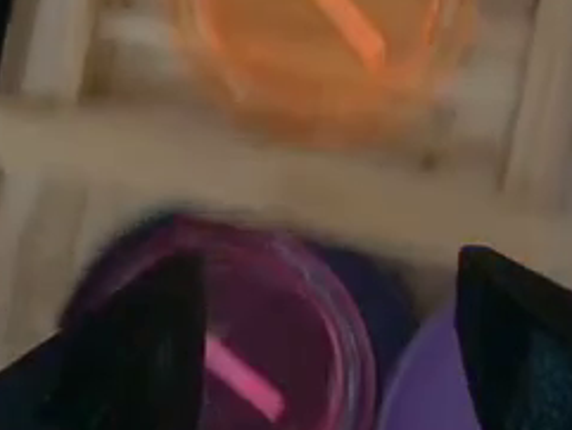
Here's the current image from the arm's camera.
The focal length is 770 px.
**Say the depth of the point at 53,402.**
65 mm

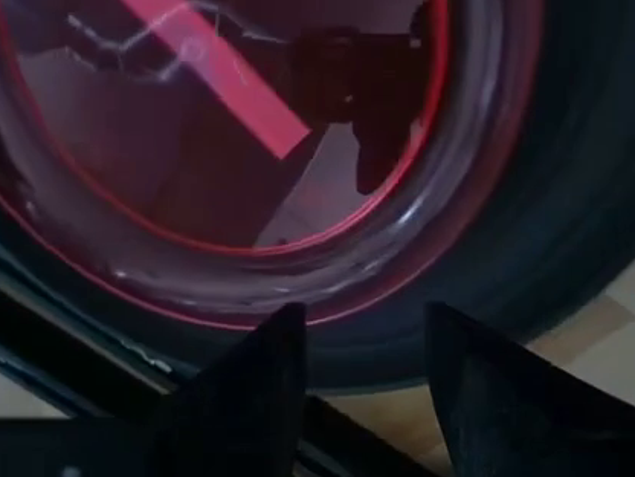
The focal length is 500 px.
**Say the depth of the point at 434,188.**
123 mm

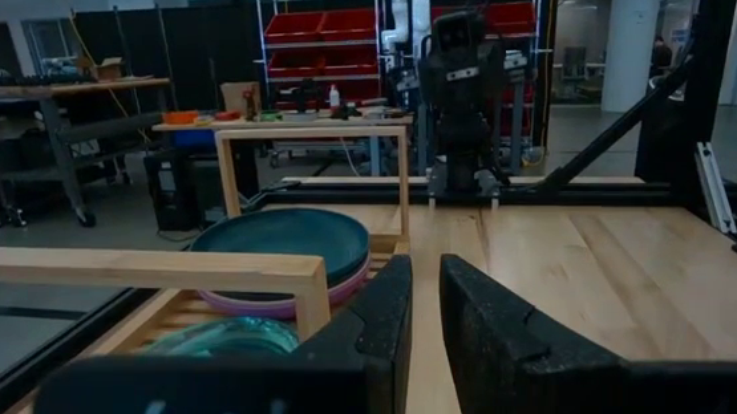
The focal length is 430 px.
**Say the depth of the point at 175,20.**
4385 mm

